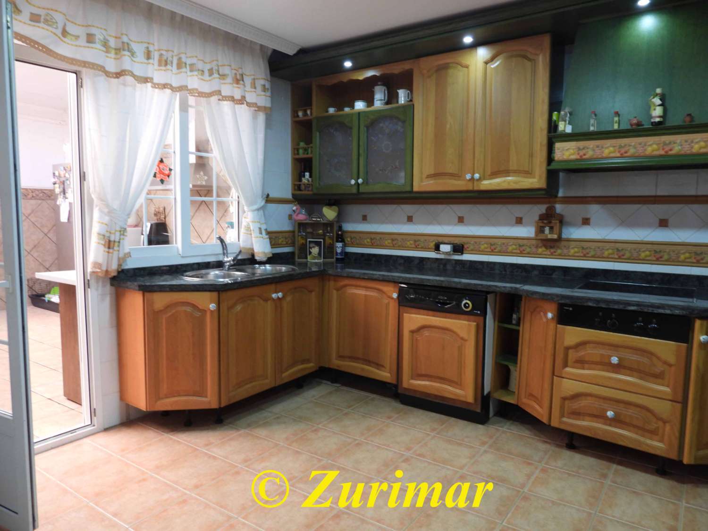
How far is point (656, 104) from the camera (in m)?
2.529
